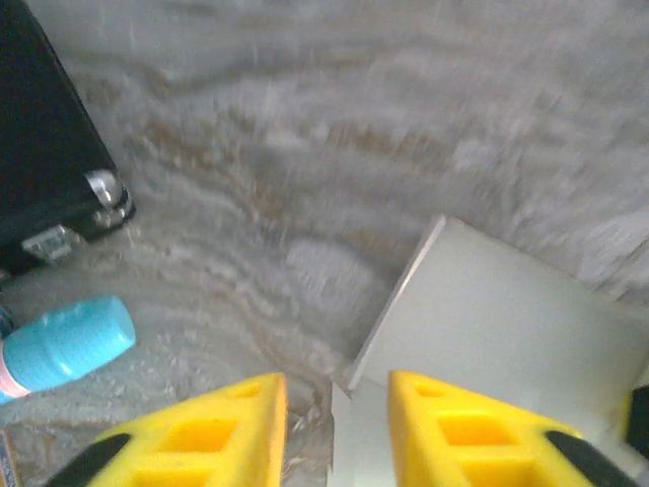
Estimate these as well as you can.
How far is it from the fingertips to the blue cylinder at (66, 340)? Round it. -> The gap is 8 inches.
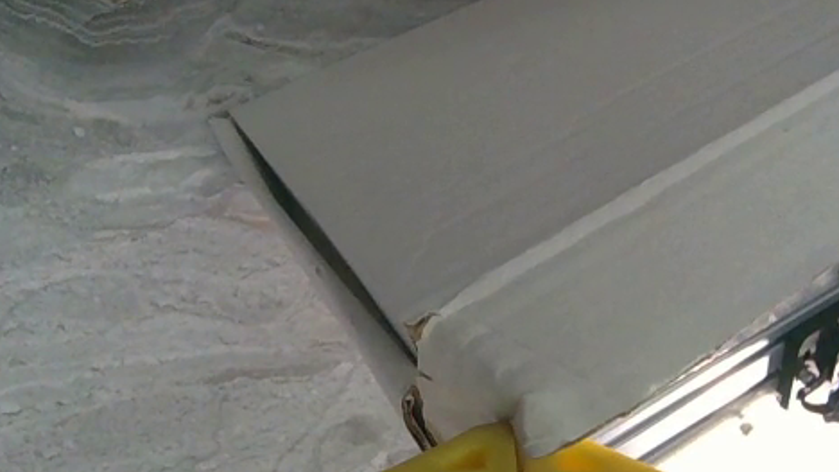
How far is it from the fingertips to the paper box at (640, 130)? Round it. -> The gap is 2 inches.
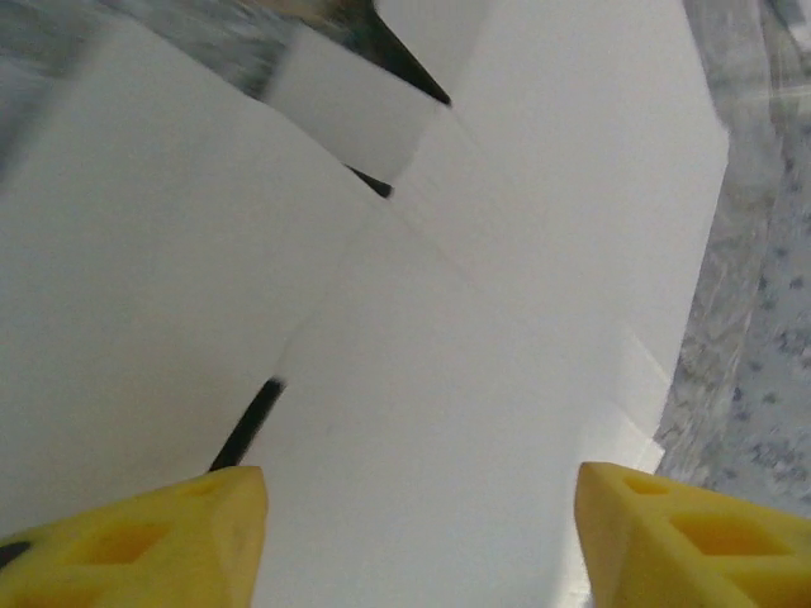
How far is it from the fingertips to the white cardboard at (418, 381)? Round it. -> The gap is 3 inches.
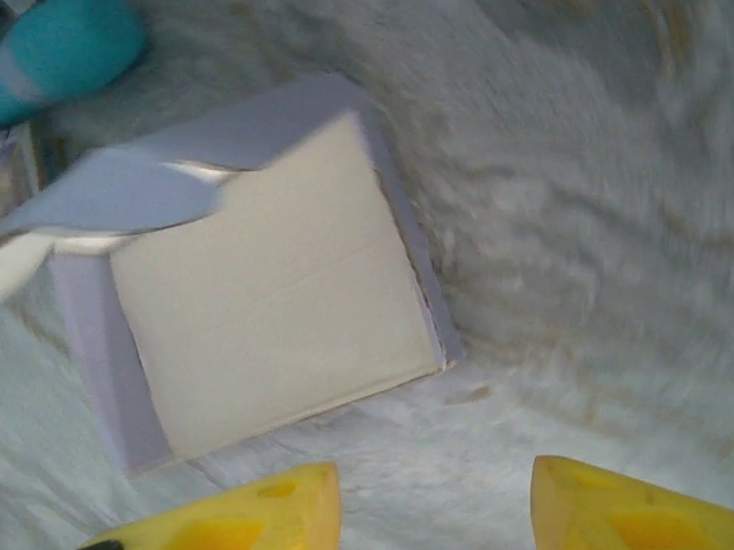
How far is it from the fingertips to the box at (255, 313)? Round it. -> The gap is 8 inches.
